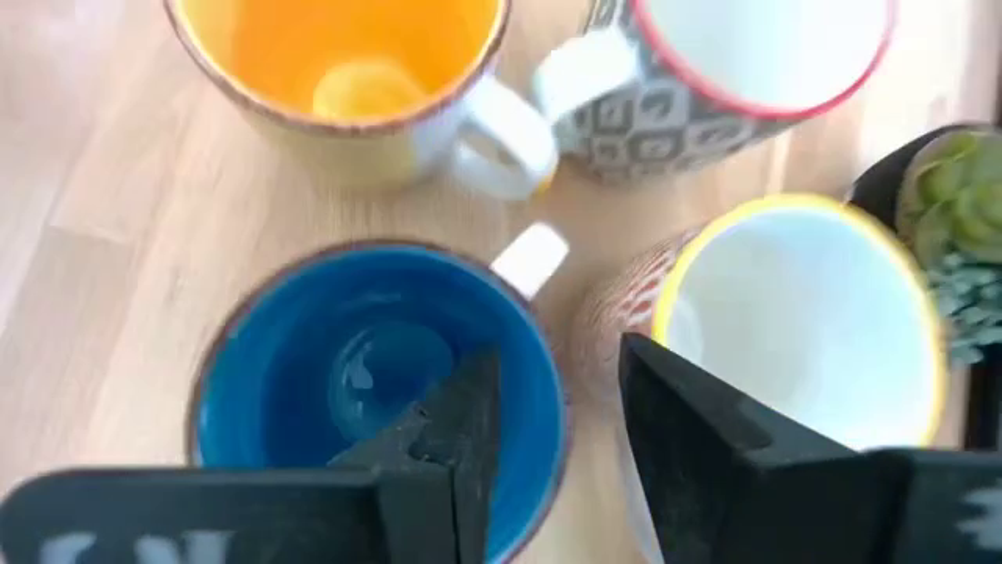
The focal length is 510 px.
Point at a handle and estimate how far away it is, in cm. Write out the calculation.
Position in the image: (589, 68)
Edges: (542, 114), (625, 38)
Span in pixels = sqrt((625 - 542)^2 + (114 - 38)^2) = 113 px
True span ≈ 3.2 cm
Depth = focal length * true span / span in pixels = 510 * 3.2 / 113 = 14.4 cm
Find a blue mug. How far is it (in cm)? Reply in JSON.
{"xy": [335, 320], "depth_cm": 13.1}
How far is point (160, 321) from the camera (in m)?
0.246
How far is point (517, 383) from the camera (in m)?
0.133
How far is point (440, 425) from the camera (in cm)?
6.7
